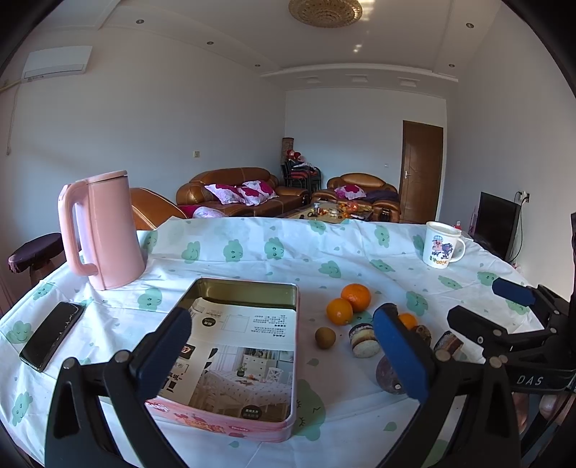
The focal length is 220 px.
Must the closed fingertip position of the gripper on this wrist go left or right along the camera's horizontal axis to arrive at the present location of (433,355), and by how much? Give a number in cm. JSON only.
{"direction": "right", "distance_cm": 6.1}

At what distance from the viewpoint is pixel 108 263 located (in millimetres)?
318

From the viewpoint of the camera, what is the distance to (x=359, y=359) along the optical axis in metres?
0.226

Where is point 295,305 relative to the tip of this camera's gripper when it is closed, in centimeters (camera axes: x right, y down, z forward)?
(2.0, 4.9, 17.7)

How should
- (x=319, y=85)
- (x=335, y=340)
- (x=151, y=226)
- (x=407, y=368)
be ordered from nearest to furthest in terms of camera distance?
(x=407, y=368) < (x=335, y=340) < (x=151, y=226) < (x=319, y=85)

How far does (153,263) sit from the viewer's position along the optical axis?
41.5 centimetres

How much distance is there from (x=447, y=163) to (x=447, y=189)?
544mm

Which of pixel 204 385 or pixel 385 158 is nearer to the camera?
pixel 204 385

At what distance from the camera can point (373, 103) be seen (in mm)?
3535

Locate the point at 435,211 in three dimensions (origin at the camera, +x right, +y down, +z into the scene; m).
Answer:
(3.144, -0.719, 3.659)

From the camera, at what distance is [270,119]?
157.37 inches

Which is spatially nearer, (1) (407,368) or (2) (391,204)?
(1) (407,368)

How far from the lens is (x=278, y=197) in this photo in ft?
11.031

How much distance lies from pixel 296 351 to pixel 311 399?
0.058 m

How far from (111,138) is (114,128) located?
0.393ft

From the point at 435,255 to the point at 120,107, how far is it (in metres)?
2.836

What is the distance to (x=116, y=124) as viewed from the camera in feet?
5.176

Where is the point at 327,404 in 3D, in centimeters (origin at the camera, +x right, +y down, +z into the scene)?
(4.4, 15.4, 17.2)

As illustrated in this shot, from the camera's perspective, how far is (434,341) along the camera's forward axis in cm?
23.3

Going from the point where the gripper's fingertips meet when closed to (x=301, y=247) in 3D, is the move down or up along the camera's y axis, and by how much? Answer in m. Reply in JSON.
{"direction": "up", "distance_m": 0.031}

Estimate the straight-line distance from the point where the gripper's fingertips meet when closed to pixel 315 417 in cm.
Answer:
13.2

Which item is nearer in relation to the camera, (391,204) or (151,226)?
(151,226)

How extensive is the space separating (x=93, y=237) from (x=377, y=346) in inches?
18.60

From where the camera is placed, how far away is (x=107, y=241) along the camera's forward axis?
31.2 cm

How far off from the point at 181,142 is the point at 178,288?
109.96 inches

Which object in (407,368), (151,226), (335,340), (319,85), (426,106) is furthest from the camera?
(319,85)

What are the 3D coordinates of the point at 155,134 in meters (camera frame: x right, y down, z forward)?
(-1.515, -1.336, 2.074)
